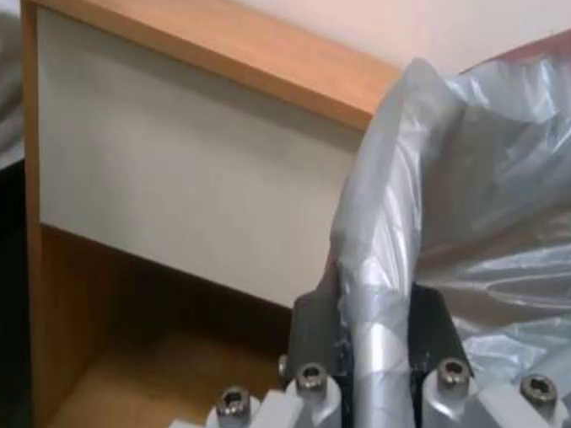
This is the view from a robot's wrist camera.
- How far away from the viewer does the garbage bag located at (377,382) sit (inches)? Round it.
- From the lens, the garbage bag located at (377,382) is about 4in away.
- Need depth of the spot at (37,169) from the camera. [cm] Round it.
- The z-distance from the camera to the spot at (37,169) is 41cm.
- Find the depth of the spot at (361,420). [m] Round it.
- In camera coordinates, the spot at (361,420) has a depth of 0.10m.
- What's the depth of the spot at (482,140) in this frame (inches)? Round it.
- The camera is separated from the spot at (482,140) by 6in.
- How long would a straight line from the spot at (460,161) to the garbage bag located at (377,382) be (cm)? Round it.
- A string stretched from the spot at (460,161) to the garbage bag located at (377,382) would measure 8cm.
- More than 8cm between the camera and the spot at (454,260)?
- Yes.
